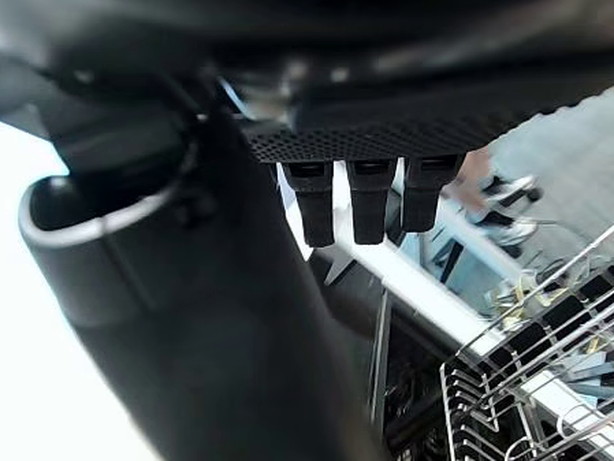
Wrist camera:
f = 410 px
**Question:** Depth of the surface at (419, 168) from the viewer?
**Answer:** 13cm

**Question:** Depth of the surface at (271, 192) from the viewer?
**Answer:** 6cm

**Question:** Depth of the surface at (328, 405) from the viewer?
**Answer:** 7cm

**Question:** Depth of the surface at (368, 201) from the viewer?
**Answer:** 15cm

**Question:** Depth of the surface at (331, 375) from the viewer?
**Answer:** 7cm

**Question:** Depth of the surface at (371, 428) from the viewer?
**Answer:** 8cm

